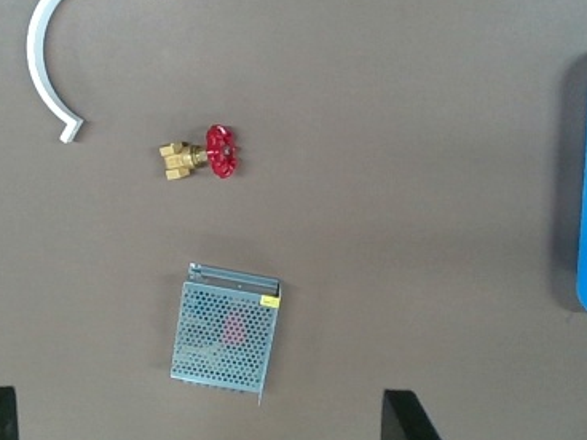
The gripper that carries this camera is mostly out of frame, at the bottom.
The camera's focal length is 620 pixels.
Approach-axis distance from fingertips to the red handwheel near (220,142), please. approximately 43.0cm
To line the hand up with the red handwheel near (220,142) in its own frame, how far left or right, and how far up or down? left: 0.7cm, up: 7.0cm
